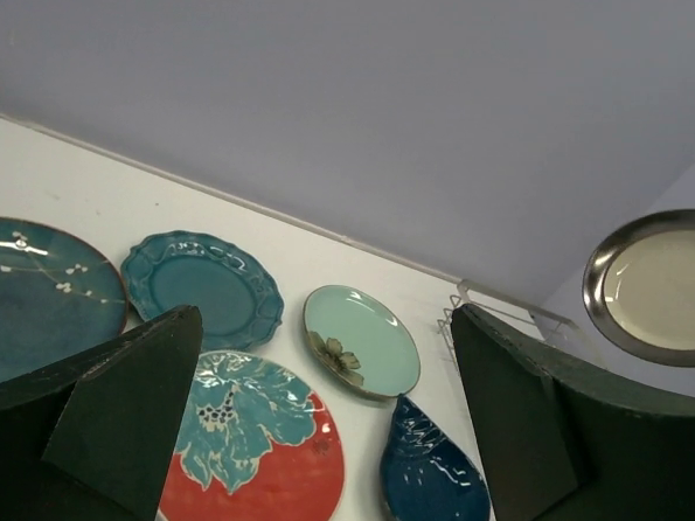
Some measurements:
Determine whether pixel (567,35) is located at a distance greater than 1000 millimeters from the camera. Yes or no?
No.
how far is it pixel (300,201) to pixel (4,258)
Around 47.3 centimeters.
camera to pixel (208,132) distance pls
Around 72.8 centimeters.
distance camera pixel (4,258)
Around 46.2 centimeters.
